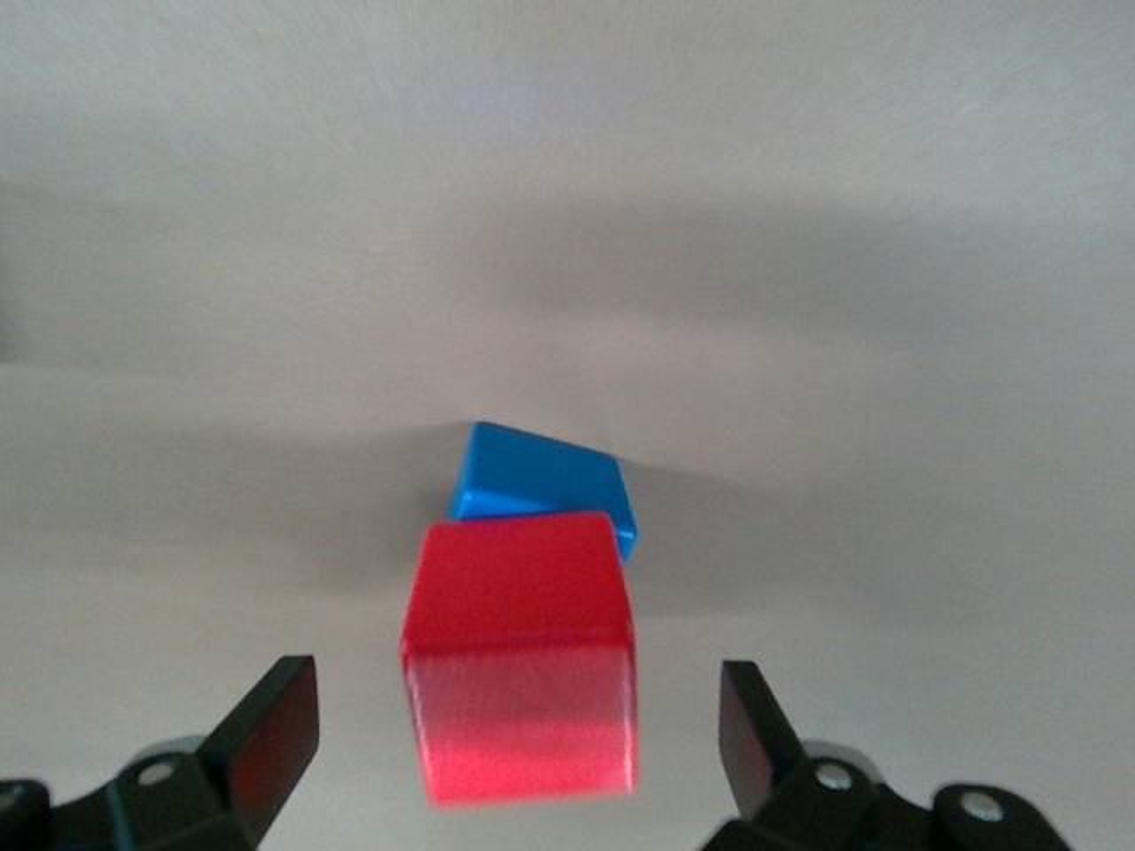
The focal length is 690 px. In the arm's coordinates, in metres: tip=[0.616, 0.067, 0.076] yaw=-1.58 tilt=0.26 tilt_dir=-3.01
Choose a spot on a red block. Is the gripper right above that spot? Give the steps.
Red block: pixel (520, 674)
Where the gripper would land: (526, 677)
Error right in the picture: about 0.000 m
Error up in the picture: about 0.015 m
Picture right, in the arm's axes = (cos(yaw), sin(yaw)) = (cos(-1.58), sin(-1.58)) = (-0.009, -1.000)
Picture up, in the arm's axes = (-sin(yaw), cos(yaw)) = (1.000, -0.009)
Move = error right * picture right + error up * picture up = 0.000 * (-0.009, -1.000) + 0.015 * (1.000, -0.009) = (0.015, 0.000) m
New position = tip + move = (0.616, 0.067) + (0.015, 0.000) = (0.631, 0.067) m
Length of the move = sqrt(0.015^2 + 0.000^2) = 0.015 m
Lined up (within 0.02 m)? 0.015 < 0.02, so yes
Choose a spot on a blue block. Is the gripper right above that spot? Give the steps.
Blue block: pixel (536, 476)
Where the gripper would land: (526, 677)
Error right in the picture: about 0.004 m
Error up in the picture: about 0.030 m
Picture right, in the arm's axes = (cos(yaw), sin(yaw)) = (cos(-1.58), sin(-1.58)) = (-0.009, -1.000)
Picture up, in the arm's axes = (-sin(yaw), cos(yaw)) = (1.000, -0.009)
Move = error right * picture right + error up * picture up = 0.004 * (-0.009, -1.000) + 0.030 * (1.000, -0.009) = (0.030, -0.004) m
New position = tip + move = (0.616, 0.067) + (0.030, -0.004) = (0.646, 0.063) m
Length of the move = sqrt(0.030^2 + (-0.004)^2) = 0.030 m
Lined up (within 0.02 m)? 0.030 >= 0.02, so no
